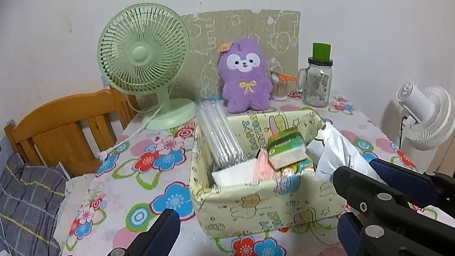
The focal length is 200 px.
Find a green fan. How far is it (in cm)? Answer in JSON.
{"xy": [143, 46], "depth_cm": 32.4}
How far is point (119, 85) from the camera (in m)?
0.37
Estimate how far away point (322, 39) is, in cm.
57.9
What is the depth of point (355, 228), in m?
0.08
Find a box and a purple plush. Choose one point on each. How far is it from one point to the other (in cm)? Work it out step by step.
Box: pixel (246, 208), depth: about 21.8 cm
Purple plush: pixel (242, 70), depth: about 51.1 cm
Gap across the image: about 28.1 cm
Depth gap = 51.1 - 21.8 = 29.3 cm
Straight-line distance = sqrt(gap across the image^2 + depth gap^2) = sqrt(28.1^2 + 29.3^2) = 40.6 cm
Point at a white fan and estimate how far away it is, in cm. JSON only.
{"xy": [429, 135], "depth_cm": 55.9}
